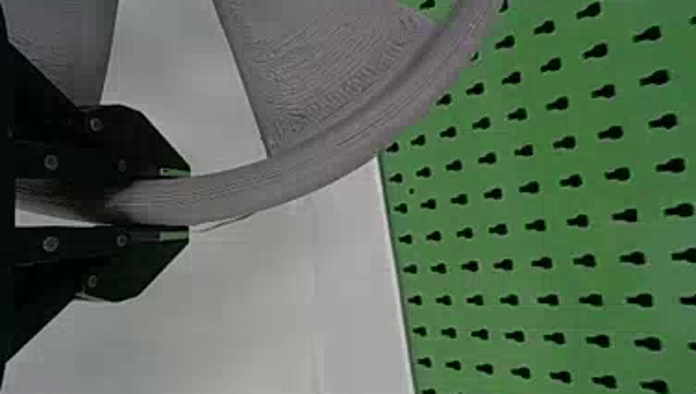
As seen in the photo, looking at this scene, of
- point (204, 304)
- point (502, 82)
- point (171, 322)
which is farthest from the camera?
point (502, 82)

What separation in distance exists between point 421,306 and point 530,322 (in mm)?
163

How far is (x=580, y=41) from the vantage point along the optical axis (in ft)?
1.582

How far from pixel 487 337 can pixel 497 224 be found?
0.556 ft

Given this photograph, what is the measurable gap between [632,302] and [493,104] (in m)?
0.299

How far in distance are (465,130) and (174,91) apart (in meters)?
0.384

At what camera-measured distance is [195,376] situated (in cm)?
36.9

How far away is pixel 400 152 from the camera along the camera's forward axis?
642mm

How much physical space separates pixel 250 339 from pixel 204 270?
0.093 m

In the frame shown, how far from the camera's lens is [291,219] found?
49.2cm

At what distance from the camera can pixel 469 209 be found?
1.890ft

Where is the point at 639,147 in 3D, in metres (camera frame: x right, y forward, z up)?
(0.331, 0.449, 0.057)

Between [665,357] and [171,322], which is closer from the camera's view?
[171,322]

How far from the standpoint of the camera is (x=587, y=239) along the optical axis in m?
0.484

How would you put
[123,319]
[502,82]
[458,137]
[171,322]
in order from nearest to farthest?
[123,319] < [171,322] < [502,82] < [458,137]

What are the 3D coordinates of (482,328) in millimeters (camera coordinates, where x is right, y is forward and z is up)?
(193, 569, -189)

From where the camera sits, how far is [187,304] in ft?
1.226

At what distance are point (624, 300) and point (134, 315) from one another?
1.717 feet

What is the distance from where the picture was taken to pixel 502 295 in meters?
0.550

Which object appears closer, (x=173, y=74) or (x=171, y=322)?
(x=171, y=322)

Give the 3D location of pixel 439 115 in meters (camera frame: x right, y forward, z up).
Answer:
(0.137, 0.598, 0.122)

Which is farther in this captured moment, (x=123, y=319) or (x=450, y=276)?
(x=450, y=276)

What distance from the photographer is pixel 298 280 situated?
1.600 feet
